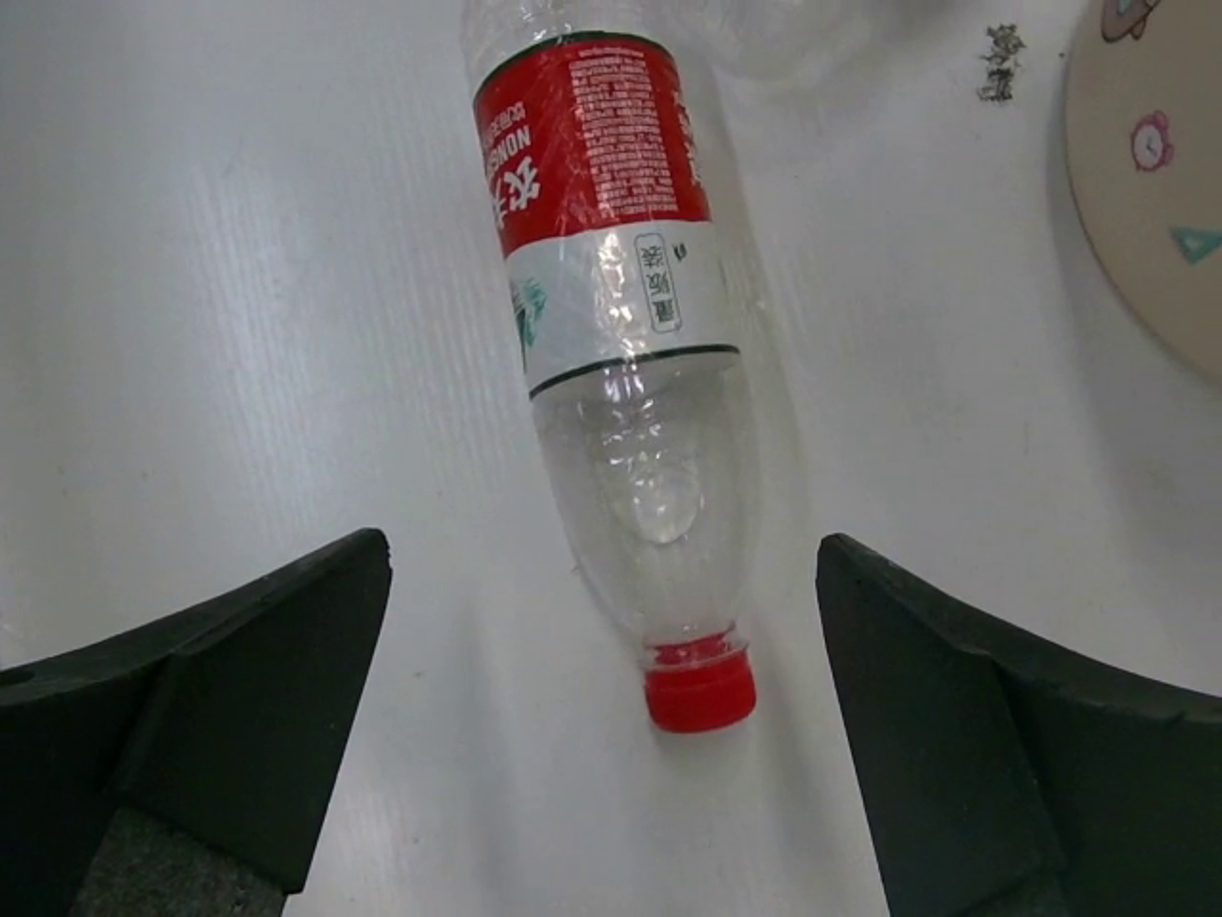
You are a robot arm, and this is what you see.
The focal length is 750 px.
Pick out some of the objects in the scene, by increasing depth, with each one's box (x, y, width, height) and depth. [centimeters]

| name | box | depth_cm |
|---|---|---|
| clear plastic bottle | [462, 0, 294, 732] | 19.5 |
| beige round plate | [1065, 0, 157, 378] | 20.7 |

